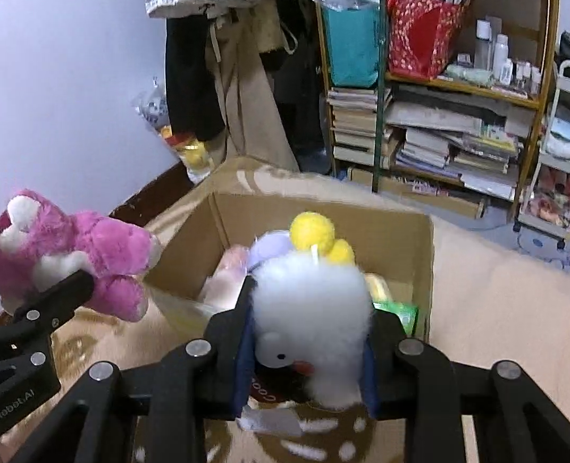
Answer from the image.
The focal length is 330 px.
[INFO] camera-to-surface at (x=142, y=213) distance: 1.289 m.
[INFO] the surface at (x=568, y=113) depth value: 0.663 m.
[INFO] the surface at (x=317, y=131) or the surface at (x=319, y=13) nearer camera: The surface at (x=319, y=13).
